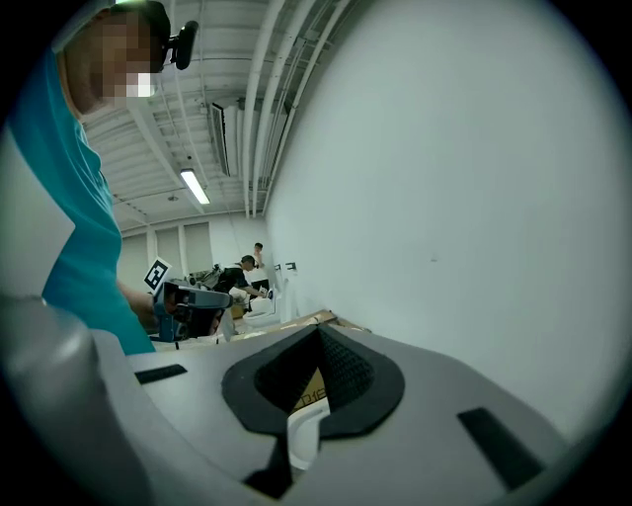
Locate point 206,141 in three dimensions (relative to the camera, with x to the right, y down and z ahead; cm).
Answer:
(-148.6, -147.5, 140.5)

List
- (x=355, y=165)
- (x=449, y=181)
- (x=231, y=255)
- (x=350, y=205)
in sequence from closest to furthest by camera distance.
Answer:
(x=449, y=181), (x=355, y=165), (x=350, y=205), (x=231, y=255)

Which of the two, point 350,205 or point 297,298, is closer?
point 350,205

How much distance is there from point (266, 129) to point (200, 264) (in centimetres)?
379.1

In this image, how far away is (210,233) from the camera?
11.508 ft

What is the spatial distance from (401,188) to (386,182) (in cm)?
8.0

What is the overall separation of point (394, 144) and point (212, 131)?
6.728 feet

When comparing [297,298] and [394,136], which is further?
[297,298]

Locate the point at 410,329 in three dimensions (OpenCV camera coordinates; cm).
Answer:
(39.1, 32.8, 54.5)

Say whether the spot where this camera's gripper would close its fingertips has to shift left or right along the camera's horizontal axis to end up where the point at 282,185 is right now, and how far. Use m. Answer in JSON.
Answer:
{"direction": "left", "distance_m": 0.514}

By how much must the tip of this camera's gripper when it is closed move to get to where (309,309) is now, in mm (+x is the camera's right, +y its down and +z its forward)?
(-118, 644, 1671)

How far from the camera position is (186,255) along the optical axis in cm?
324.5

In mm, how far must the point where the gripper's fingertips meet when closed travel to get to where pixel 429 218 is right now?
522

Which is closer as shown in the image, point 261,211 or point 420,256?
point 420,256

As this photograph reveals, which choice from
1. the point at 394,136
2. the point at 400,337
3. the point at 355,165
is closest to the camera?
the point at 394,136

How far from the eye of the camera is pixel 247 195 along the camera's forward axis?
264.9 centimetres

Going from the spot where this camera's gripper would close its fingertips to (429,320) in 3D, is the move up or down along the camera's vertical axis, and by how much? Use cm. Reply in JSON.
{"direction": "down", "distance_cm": 20.1}

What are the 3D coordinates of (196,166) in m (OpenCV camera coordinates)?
(-1.951, -1.376, 1.749)

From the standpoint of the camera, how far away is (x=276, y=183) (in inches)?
88.39

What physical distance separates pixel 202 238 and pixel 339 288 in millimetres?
4204

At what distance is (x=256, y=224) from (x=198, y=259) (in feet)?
6.136

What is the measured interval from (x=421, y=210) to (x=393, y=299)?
1.312 ft

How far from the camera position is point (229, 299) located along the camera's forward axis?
0.771 feet

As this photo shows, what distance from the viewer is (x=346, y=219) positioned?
857mm

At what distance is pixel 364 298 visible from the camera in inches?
31.96

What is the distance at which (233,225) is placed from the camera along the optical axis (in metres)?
3.767

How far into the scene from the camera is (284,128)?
1267mm
